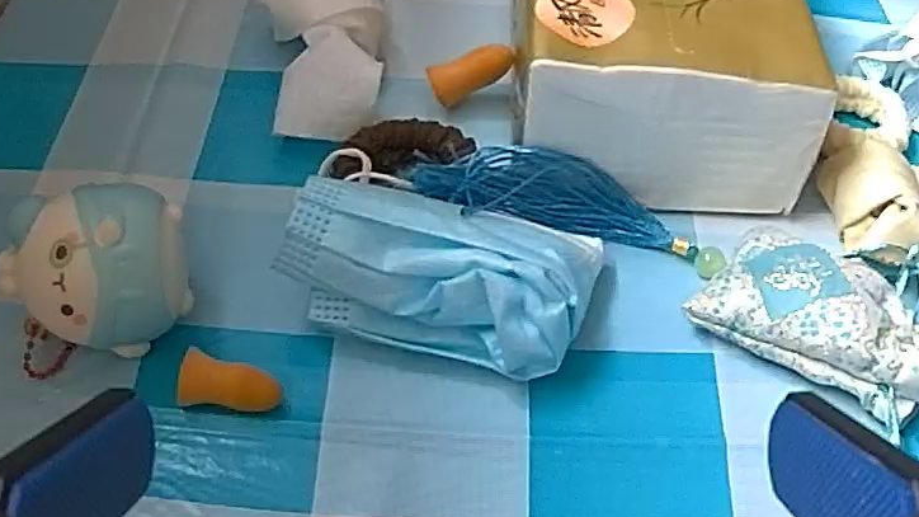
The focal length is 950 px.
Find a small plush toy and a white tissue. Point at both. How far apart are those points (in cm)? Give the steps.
Small plush toy: pixel (95, 259), depth ≈ 23.2 cm
White tissue: pixel (321, 0), depth ≈ 32.7 cm
Gap across the image ≈ 9.5 cm
Depth gap = 32.7 − 23.2 = 9.5 cm
Total distance = √(gap across the image² + depth gap²) = √(9.5² + 9.5²) = 13.4 cm
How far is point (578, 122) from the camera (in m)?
0.28
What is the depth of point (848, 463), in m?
0.11
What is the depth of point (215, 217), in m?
0.30
